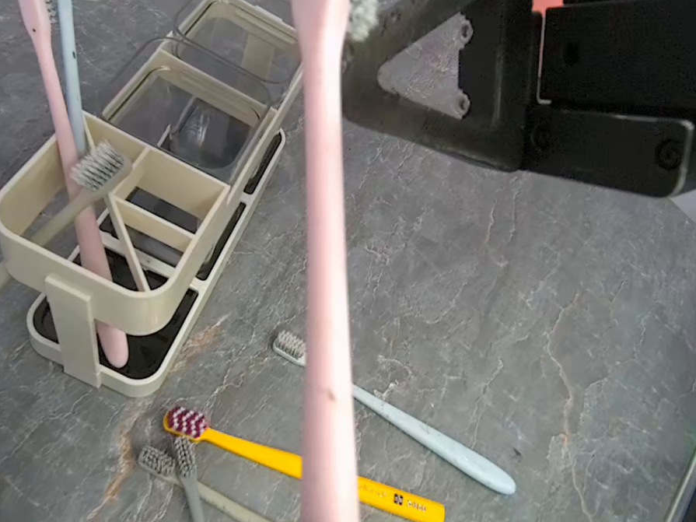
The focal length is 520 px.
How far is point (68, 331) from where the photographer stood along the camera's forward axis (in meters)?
0.241

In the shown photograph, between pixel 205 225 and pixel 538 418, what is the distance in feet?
0.943

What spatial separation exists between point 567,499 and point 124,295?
323 millimetres

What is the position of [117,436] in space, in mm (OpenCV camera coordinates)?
(-129, 91, 280)

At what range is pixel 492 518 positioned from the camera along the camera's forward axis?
0.340 m

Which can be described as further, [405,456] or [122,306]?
[405,456]

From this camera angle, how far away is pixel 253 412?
0.315 m

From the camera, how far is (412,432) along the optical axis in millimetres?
344

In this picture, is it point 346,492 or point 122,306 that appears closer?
point 346,492

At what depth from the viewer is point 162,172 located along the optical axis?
0.816 ft

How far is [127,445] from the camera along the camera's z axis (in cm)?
28.0

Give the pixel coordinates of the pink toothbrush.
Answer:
(323, 222)

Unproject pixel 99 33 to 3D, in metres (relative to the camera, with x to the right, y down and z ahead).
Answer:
(-0.207, -0.175, 0.426)

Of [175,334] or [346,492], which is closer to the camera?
[346,492]

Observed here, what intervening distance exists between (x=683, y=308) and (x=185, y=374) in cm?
47.3

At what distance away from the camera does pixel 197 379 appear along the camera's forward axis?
12.31 inches

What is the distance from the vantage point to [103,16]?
1.436ft

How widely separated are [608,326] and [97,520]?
16.63 inches

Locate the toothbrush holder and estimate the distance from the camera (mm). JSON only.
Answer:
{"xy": [70, 311], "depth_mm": 226}
